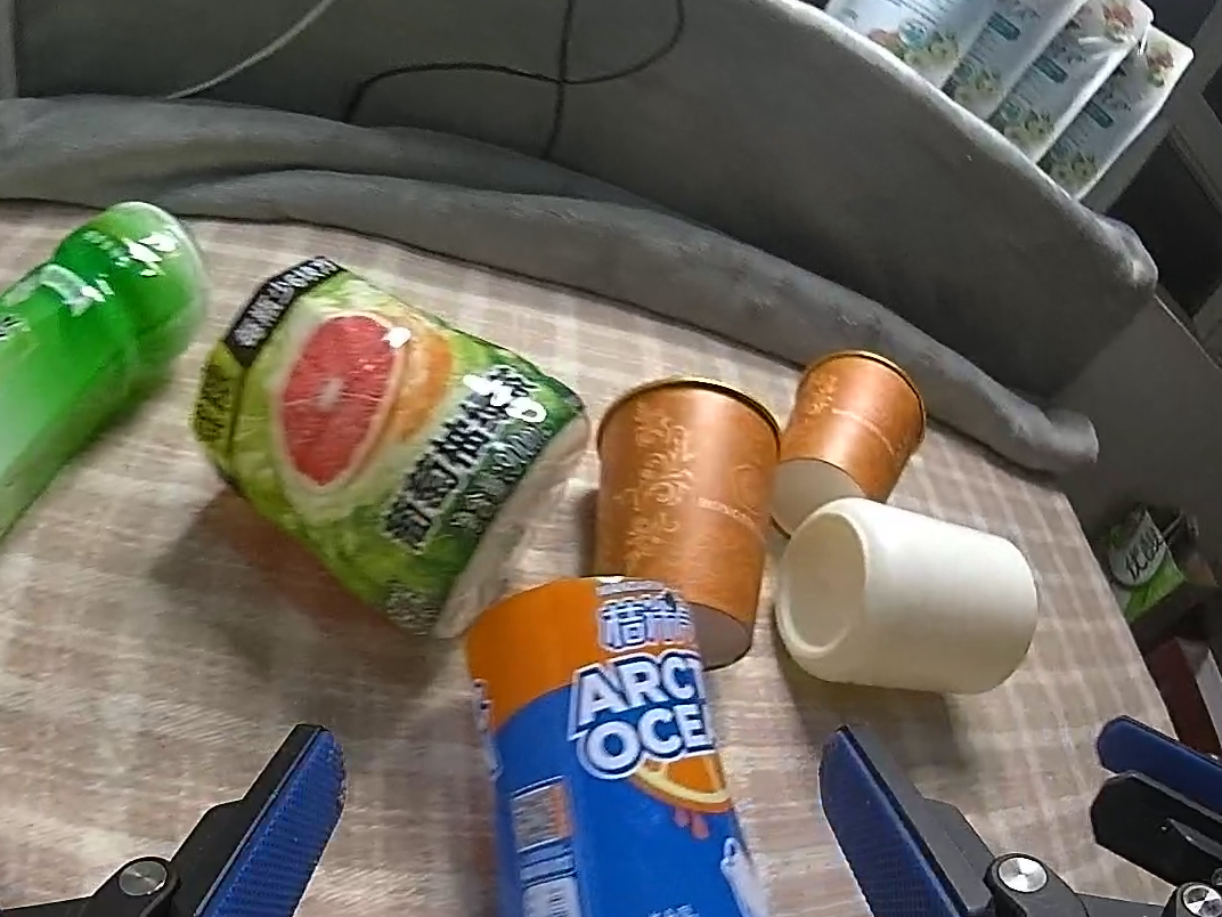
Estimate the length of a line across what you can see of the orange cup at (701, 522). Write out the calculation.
Real size ≈ 5.5 cm
Opposite edges: (597, 510), (764, 530)
Size in pixels = √((764 - 597)² + (530 - 510)²) = 168 px
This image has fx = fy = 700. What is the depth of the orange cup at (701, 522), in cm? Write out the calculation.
Depth = focal length × real size / size in pixels = 700 × 5.5 / 168 = 22.9 cm
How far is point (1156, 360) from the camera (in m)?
0.475
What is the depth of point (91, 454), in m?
0.194
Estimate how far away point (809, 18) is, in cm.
28.4
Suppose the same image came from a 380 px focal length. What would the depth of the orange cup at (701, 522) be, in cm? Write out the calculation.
Depth = focal length × real size / size in pixels = 380 × 5.5 / 168 = 12.4 cm
